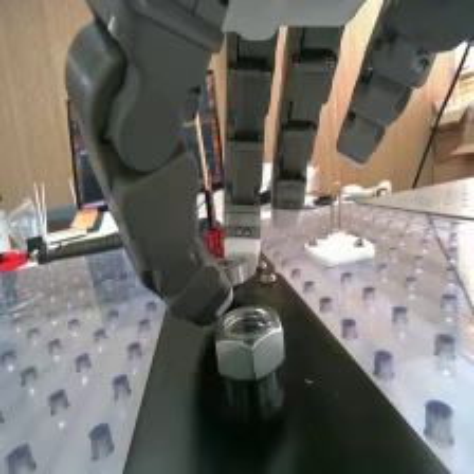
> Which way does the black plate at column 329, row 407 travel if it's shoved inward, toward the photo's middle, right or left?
left
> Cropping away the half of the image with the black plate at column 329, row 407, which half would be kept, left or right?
left
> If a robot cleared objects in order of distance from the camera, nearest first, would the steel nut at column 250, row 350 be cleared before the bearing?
yes
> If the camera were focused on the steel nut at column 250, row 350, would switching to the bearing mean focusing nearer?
no
